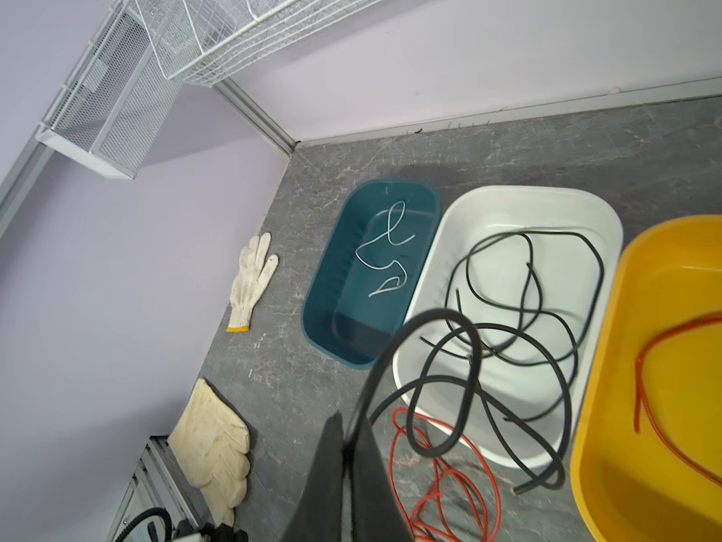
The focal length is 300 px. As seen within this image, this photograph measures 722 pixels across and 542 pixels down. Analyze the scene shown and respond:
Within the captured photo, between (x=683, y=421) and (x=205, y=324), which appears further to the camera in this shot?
(x=205, y=324)

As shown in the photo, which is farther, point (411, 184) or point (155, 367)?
point (155, 367)

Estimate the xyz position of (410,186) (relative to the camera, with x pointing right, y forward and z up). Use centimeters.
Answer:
(6.7, 41.9, 10.9)

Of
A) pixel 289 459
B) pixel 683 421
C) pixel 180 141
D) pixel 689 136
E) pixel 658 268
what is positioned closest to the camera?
pixel 683 421

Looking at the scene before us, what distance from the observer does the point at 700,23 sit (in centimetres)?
30.2

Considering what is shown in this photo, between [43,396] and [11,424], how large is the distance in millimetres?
51

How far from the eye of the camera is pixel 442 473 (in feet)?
1.116

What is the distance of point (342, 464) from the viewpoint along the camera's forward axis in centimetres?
7.4

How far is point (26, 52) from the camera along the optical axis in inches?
16.77

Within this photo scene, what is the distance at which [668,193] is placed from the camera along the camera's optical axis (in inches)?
12.34

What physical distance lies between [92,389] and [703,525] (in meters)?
0.831

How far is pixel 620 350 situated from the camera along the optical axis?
0.950 feet

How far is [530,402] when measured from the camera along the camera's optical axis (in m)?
0.316

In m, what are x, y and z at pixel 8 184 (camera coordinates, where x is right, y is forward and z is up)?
(-0.528, 0.420, 0.121)

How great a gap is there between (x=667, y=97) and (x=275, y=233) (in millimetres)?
629

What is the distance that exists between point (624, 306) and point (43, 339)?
81.2 centimetres

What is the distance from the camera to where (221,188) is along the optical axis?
0.687 metres

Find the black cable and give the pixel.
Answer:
(474, 347)
